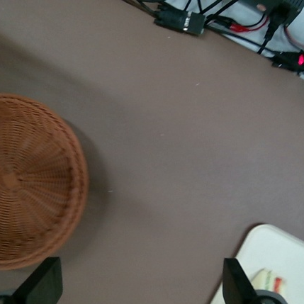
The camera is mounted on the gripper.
From the fingertips, the distance to the basket at [4, 181] comes to 0.428 metres.
